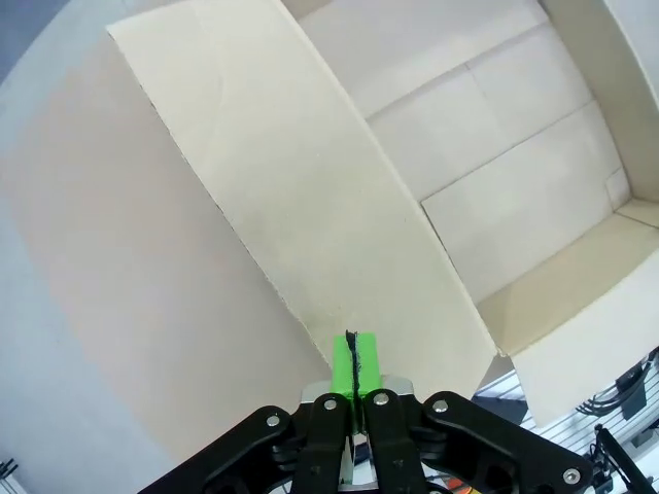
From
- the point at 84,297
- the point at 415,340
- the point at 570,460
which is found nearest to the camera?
the point at 570,460

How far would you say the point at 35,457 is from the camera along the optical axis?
0.54 metres

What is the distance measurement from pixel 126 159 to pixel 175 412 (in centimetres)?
33.2

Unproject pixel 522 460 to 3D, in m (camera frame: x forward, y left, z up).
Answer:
(0.071, -0.047, -0.050)

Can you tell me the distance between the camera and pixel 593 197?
13.02 inches

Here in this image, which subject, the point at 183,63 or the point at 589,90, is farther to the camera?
the point at 589,90

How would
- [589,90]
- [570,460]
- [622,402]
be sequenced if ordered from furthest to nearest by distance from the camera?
[622,402]
[589,90]
[570,460]

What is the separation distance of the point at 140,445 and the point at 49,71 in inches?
21.88

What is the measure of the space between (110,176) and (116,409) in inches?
13.30

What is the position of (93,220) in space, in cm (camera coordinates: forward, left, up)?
(39.2, 28.5, 3.8)

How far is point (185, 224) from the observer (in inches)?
15.03

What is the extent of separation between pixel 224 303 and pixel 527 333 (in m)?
0.31

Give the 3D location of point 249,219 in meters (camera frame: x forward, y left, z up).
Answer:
(0.180, 0.038, 0.016)

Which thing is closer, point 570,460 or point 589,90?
point 570,460

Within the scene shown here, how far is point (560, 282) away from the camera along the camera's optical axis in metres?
0.30

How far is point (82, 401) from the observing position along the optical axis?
467 millimetres

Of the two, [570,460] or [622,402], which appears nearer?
[570,460]

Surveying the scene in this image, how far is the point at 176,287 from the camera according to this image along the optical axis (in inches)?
15.75

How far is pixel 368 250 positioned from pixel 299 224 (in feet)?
0.16

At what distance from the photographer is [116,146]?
1.206 feet

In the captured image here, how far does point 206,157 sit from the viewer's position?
0.17 metres

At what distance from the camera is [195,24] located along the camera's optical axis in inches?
7.20

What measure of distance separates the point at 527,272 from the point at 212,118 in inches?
13.16
